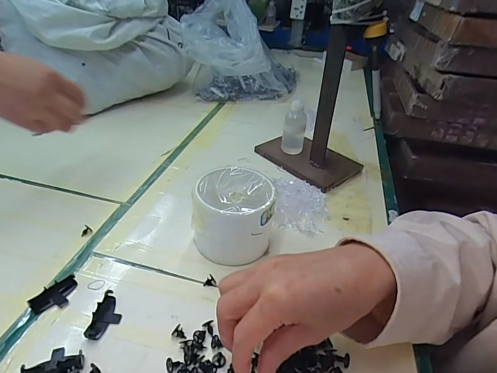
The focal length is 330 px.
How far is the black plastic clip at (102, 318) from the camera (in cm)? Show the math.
Endpoints: (113, 291), (87, 339)
Actual size ≈ 4.7 cm
Size in the image = √((113 − 87)² + (339 − 291)²) = 55 px
Distance = focal length × actual size / size in the image = 330 × 4.7 / 55 = 28.2 cm
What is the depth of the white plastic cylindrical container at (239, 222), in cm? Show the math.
Endpoints: (233, 166), (233, 266)
Actual size ≈ 11.0 cm
Size in the image = 266 − 166 = 100 px
Distance = focal length × actual size / size in the image = 330 × 11.0 / 100 = 36.3 cm
